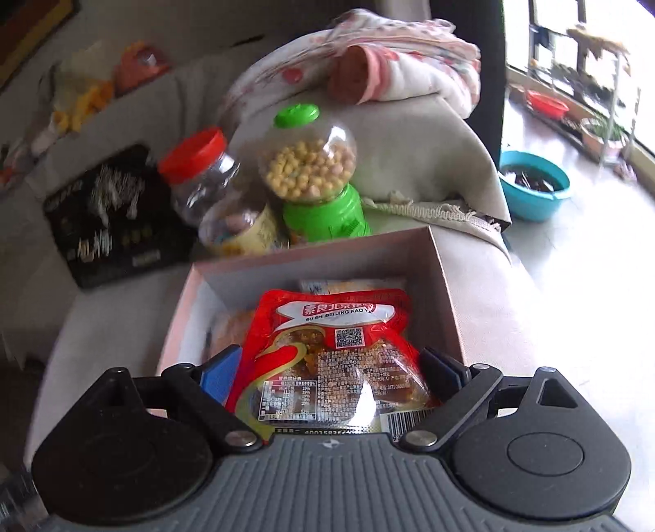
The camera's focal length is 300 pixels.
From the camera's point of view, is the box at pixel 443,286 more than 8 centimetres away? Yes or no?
yes

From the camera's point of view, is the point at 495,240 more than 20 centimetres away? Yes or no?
yes

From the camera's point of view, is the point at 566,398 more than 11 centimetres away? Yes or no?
no

